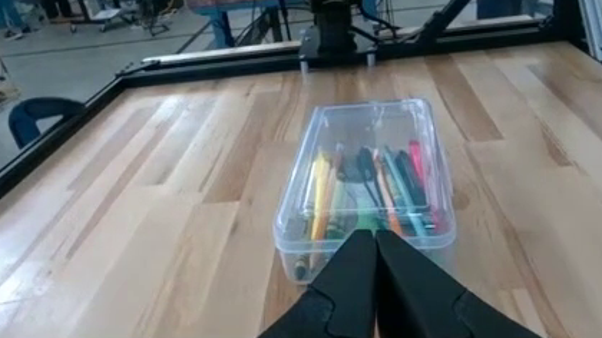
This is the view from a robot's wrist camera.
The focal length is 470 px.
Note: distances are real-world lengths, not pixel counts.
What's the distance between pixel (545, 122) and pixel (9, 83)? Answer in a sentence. Measured point to point, pixel (545, 122) and pixel (9, 83) are 416.1 cm apart.
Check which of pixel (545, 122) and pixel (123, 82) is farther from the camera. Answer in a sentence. Of pixel (545, 122) and pixel (123, 82), the more remote from the camera is pixel (123, 82).
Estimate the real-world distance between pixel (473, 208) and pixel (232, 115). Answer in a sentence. Pixel (473, 208) and pixel (232, 115) are 37.7 cm apart.
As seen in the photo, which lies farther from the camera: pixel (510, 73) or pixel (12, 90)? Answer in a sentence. Given pixel (510, 73) and pixel (12, 90), the farther one from the lens is pixel (12, 90).
